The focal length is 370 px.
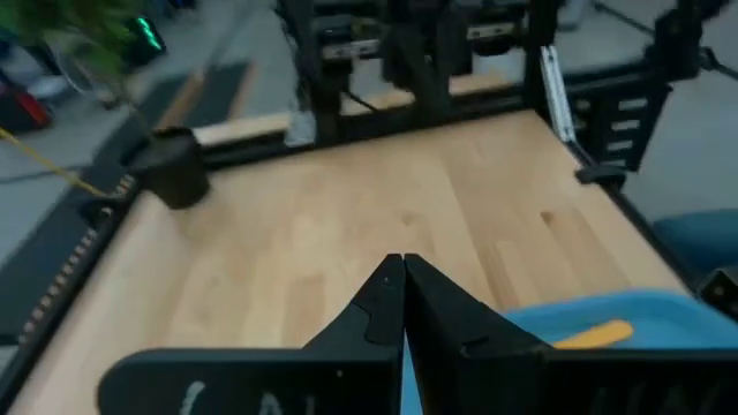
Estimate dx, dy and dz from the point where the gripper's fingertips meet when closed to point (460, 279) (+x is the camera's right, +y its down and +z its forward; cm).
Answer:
(9.1, 5.9, 31.5)

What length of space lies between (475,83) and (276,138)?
15.93 inches

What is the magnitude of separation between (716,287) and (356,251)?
0.362m

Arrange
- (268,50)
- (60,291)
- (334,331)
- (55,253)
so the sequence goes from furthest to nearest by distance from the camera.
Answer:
(268,50) → (55,253) → (60,291) → (334,331)

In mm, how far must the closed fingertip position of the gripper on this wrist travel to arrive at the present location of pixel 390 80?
261

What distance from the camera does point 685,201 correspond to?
1.525 metres

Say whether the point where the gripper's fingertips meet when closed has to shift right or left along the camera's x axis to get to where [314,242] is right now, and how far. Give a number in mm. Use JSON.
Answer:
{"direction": "left", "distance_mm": 89}

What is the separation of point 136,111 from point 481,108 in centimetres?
55.3

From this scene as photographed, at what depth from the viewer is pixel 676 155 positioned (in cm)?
173.5

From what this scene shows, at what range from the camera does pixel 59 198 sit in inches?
95.22

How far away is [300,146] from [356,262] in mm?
292

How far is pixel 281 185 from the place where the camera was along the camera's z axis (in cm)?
62.2

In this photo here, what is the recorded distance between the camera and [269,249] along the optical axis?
0.516 meters

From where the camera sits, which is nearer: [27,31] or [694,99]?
[27,31]

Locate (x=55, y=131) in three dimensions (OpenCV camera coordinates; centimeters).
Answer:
(-277.3, -69.5, 323.6)

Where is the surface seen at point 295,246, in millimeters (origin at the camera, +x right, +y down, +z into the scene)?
(-104, 48, 511)

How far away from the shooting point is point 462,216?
19.59 inches

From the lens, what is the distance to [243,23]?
478.7cm

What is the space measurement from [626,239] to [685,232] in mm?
99

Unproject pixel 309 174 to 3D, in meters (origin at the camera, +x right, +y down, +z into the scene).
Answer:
(-0.105, -0.062, 0.630)

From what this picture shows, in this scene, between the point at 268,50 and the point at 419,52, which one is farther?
the point at 268,50

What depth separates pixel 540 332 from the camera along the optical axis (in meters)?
0.362

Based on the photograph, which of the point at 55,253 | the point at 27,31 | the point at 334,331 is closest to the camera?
the point at 334,331

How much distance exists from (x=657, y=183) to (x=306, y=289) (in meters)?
1.788

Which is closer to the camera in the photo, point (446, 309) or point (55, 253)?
point (446, 309)

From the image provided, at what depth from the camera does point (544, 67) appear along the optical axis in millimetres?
590

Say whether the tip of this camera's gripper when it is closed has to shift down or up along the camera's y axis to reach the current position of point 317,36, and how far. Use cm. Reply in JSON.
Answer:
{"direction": "up", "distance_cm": 16.3}
